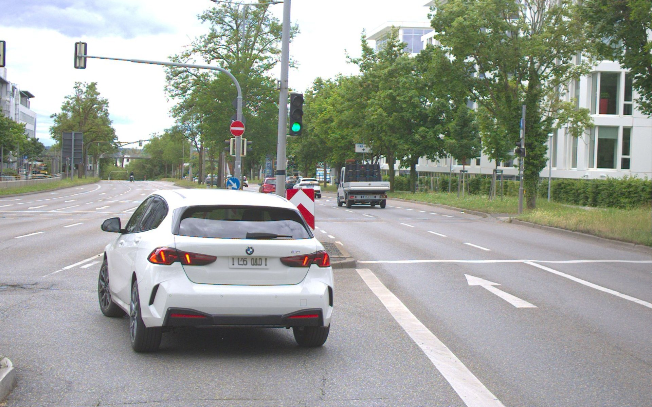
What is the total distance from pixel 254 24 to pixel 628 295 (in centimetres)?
5141

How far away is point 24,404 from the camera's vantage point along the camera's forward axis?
8.43m

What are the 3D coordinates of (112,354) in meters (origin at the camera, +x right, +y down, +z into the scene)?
(-1.95, 1.43, 10.78)

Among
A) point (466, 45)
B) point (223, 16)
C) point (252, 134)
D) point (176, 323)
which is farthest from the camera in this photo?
point (223, 16)

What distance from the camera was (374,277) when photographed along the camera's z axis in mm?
18936

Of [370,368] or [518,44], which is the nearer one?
[370,368]

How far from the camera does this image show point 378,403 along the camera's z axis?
852 centimetres

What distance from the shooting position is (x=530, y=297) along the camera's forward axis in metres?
15.9

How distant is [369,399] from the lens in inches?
336

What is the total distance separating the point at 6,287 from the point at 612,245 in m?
16.0

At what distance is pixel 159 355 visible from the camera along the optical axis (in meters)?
9.86

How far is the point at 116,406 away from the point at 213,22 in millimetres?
56117

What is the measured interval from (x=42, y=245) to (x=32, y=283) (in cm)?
876

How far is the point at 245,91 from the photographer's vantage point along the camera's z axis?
49.9 m

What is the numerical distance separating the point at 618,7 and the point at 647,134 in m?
46.4

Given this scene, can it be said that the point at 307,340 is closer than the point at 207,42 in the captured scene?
Yes

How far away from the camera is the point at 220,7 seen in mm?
63181

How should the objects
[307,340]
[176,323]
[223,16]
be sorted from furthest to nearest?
[223,16] > [307,340] > [176,323]

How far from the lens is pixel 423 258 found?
23156 mm

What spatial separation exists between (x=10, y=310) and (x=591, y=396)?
7.57m

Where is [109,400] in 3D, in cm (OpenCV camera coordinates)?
(-159, 149, 866)

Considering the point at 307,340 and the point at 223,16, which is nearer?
the point at 307,340

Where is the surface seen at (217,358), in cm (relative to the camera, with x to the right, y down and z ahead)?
(-92, 138, 1013)
